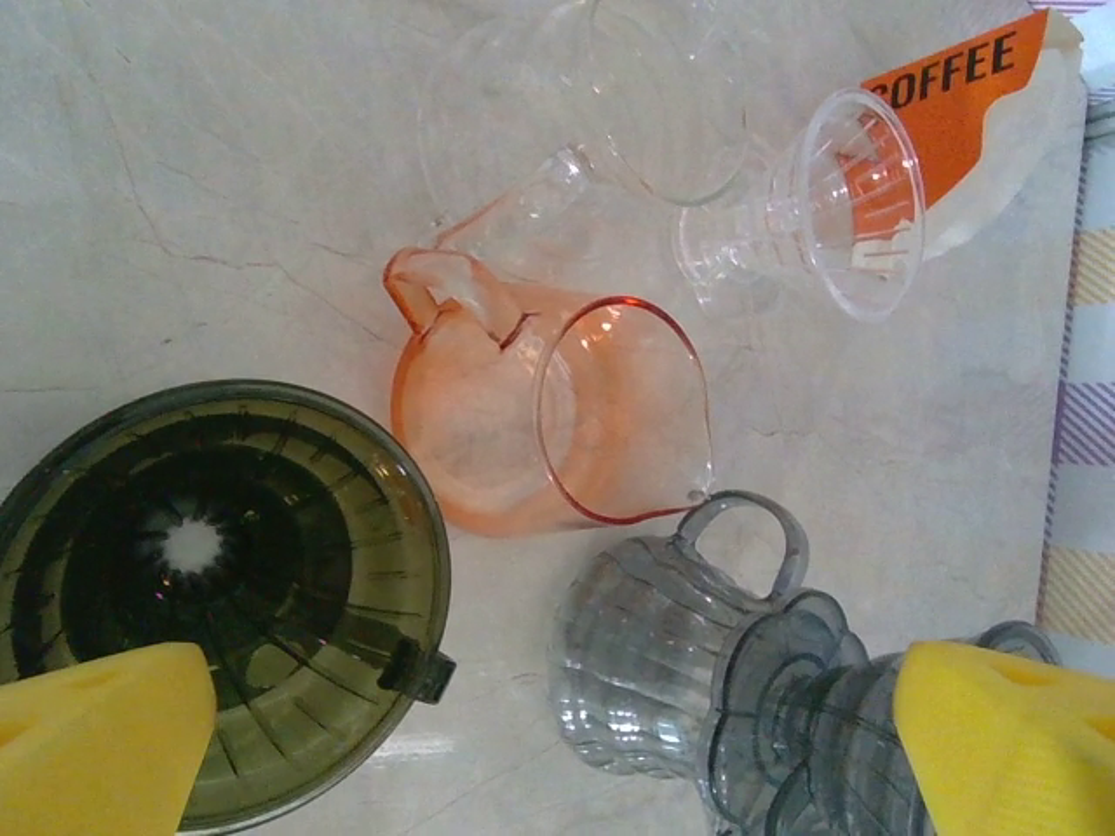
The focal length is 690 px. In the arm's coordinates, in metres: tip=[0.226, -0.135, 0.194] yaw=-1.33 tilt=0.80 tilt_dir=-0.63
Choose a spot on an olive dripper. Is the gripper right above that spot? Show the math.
Olive dripper: at (209, 558)
Where the gripper would land: (239, 541)
Error right in the picture ~ -0.008 m
Error up in the picture ~ -0.006 m
Picture right, in the arm's axes = (cos(yaw), sin(yaw)) = (cos(-1.33), sin(-1.33)) = (0.238, -0.971)
Picture up, in the arm's axes = (-sin(yaw), cos(yaw)) = (0.971, 0.238)
Move = error right * picture right + error up * picture up = -0.008 * (0.238, -0.971) + (-0.006) * (0.971, 0.238) = (-0.008, 0.006) m
Goal = tip + move = (0.226, -0.135) + (-0.008, 0.006) = (0.218, -0.129) m
Length of the move = sqrt((-0.008)**2 + 0.006**2) = 0.010 m
Lined up (within 0.02 m)? 0.010 < 0.02, so yes
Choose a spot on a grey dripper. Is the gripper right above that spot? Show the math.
Grey dripper: at (680, 662)
Where the gripper would land: (239, 541)
Error right in the picture ~ 0.139 m
Error up in the picture ~ -0.052 m
Picture right, in the arm's axes = (cos(yaw), sin(yaw)) = (cos(-1.33), sin(-1.33)) = (0.238, -0.971)
Picture up, in the arm's axes = (-sin(yaw), cos(yaw)) = (0.971, 0.238)
Move = error right * picture right + error up * picture up = 0.139 * (0.238, -0.971) + (-0.052) * (0.971, 0.238) = (-0.017, -0.147) m
Goal = tip + move = (0.226, -0.135) + (-0.017, -0.147) = (0.209, -0.282) m
Length of the move = sqrt((-0.017)**2 + (-0.147)**2) = 0.148 m
Lined up (within 0.02 m)? 0.148 >= 0.02, so no
